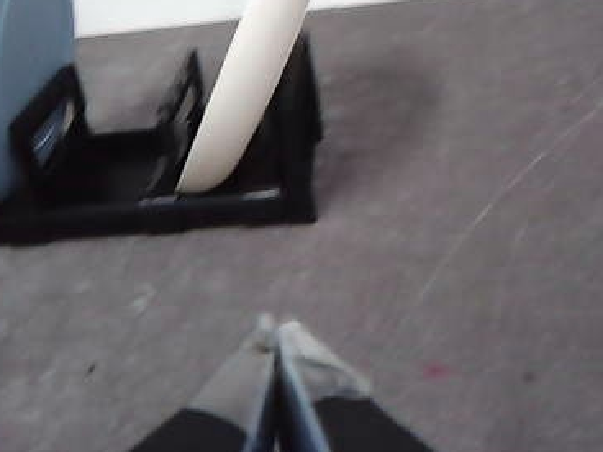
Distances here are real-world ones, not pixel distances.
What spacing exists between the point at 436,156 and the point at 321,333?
0.560 feet

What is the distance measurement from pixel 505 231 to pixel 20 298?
0.872ft

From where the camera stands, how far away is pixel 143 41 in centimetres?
75.1

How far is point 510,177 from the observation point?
0.43 meters

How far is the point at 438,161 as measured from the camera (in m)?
0.46

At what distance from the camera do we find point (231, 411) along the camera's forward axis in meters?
0.10

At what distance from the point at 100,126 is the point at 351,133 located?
21.1cm

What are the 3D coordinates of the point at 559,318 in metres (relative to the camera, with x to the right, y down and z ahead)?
(0.114, 0.041, 0.333)

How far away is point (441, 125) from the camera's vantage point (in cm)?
50.2

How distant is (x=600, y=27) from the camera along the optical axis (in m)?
0.60

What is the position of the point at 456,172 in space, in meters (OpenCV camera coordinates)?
(0.093, -0.032, 0.448)

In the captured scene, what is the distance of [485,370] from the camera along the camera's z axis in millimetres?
314

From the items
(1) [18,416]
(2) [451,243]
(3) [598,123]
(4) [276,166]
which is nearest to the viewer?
(1) [18,416]

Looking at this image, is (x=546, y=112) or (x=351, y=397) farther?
(x=546, y=112)

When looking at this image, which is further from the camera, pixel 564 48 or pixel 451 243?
pixel 564 48

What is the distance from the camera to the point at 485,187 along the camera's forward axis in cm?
43.0

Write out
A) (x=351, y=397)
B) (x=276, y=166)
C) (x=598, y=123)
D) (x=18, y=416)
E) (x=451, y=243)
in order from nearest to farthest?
1. (x=351, y=397)
2. (x=18, y=416)
3. (x=451, y=243)
4. (x=276, y=166)
5. (x=598, y=123)

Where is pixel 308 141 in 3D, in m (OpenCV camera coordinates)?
(0.005, -0.052, 0.452)

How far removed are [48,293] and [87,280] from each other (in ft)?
0.07

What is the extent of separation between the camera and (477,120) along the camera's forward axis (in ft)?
1.64

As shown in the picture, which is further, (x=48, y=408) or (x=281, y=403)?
(x=48, y=408)

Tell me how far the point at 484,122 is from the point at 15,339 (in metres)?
0.32

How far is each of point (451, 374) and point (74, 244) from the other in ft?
0.80
